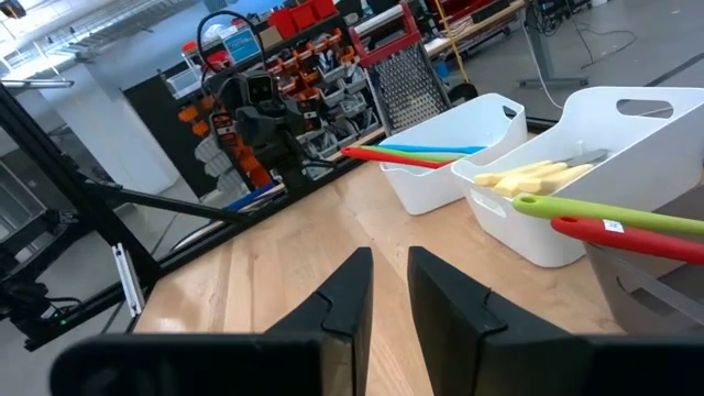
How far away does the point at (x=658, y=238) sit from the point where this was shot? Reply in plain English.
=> The distance from the camera to the point at (x=658, y=238) is 20.6 cm.
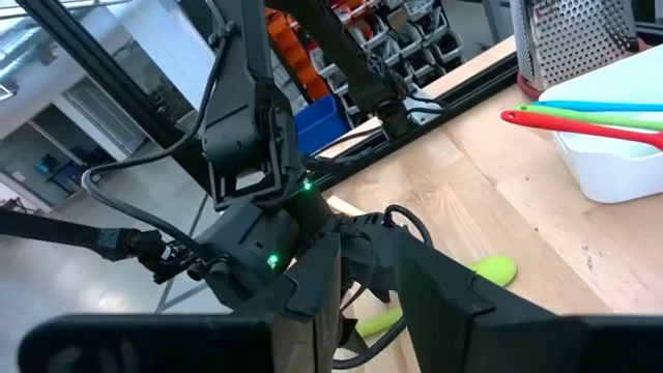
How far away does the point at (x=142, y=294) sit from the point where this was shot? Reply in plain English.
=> The distance from the camera to the point at (x=142, y=294) is 257.8 cm.
